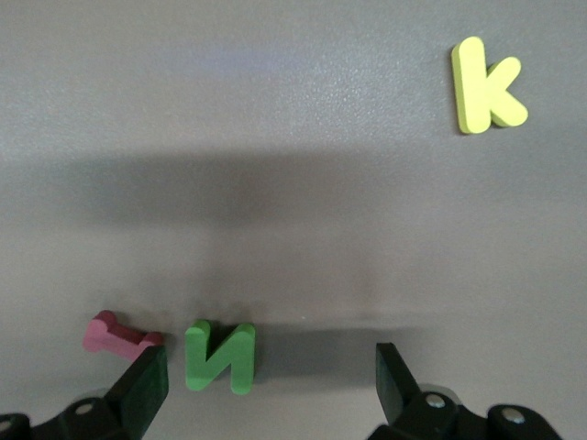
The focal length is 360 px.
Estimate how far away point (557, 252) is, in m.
0.146
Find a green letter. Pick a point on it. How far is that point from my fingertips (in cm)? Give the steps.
Where the fingertips would meet: pixel (271, 350), depth: about 16.4 cm
Green letter: pixel (220, 357), depth: about 15.3 cm
Forward = object depth - fingertip depth = 15.3 - 16.4 = -1.1 cm
Right of the fingertips: about -2.2 cm
Down from the fingertips: about -0.1 cm
Straight-line distance = sqrt(forward^2 + right^2 + down^2) = sqrt((-1.1)^2 + (-2.2)^2 + (-0.1)^2) = 2.5 cm
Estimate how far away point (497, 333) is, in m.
0.155
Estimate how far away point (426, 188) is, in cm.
14.2
